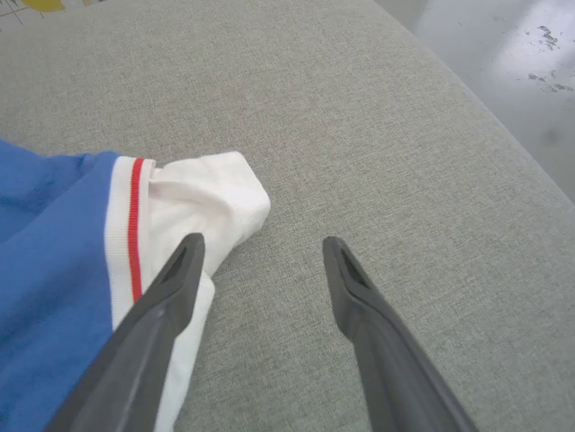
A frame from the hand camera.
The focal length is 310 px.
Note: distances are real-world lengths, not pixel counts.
**Question:** Between the point at x=112, y=184 and the point at x=475, y=113, what's the distance? Roughly is fine. Reply in plain English.
**Answer:** Estimated: 243 mm.

**Question:** As seen in the photo, which lies farther from the camera: the point at x=313, y=13 or the point at x=467, y=371? Reply in plain English.
**Answer:** It's the point at x=313, y=13.

**Question:** Next: the point at x=319, y=112 or the point at x=358, y=414, which is closer to the camera? Reply in plain English.
**Answer:** That would be the point at x=358, y=414.

